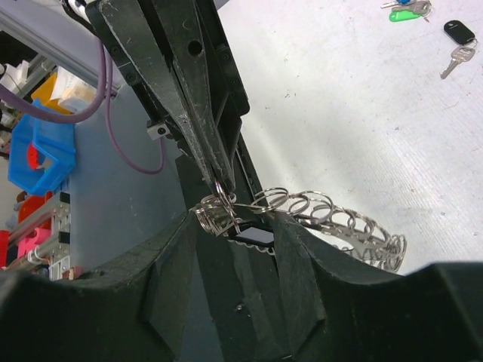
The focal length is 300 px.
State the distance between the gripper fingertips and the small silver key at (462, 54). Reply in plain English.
The distance from the fingertips to the small silver key at (462, 54) is 17.6 in.
